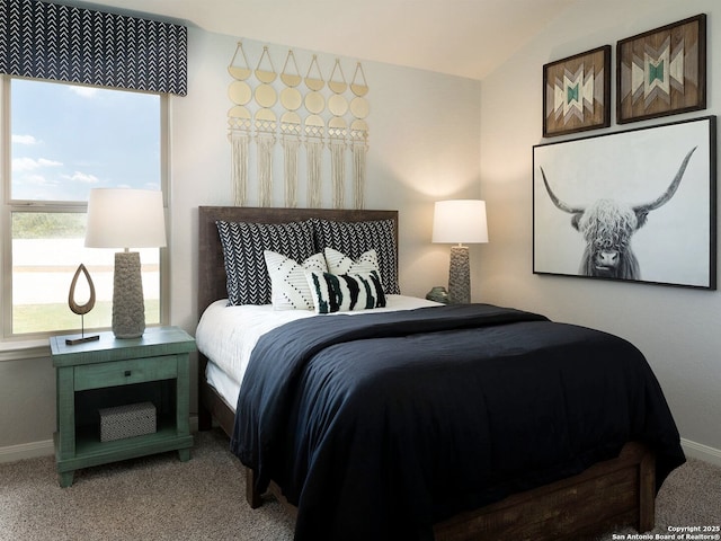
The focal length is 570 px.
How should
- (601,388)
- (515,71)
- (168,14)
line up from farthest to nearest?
(515,71) → (168,14) → (601,388)

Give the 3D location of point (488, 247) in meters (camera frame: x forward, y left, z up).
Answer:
(4.42, -1.00, 0.18)

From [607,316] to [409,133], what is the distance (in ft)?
6.01

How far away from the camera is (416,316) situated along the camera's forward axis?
259cm

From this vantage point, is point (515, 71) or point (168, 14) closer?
point (168, 14)

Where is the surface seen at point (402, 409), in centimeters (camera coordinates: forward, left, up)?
(165, -12, -40)

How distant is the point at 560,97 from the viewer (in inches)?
146

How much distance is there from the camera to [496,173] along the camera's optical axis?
4305 millimetres

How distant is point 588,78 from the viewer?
3502 mm

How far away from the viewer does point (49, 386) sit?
2.96 metres

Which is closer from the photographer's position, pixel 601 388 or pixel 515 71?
pixel 601 388

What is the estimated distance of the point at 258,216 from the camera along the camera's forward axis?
3463 millimetres

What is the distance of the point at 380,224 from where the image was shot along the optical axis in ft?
12.3

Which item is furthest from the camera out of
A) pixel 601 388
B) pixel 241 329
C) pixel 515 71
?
pixel 515 71

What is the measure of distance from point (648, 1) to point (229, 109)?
2.47 meters

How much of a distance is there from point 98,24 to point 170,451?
2.26 metres

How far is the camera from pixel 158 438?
9.20 feet

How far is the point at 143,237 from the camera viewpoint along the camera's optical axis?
2.78 metres

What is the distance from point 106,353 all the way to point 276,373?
107 centimetres

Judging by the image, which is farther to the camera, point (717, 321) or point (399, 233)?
point (399, 233)

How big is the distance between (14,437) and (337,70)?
2.86m

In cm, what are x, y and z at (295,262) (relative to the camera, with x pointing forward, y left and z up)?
(319, 36, 5)

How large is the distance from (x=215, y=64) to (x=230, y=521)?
250 cm
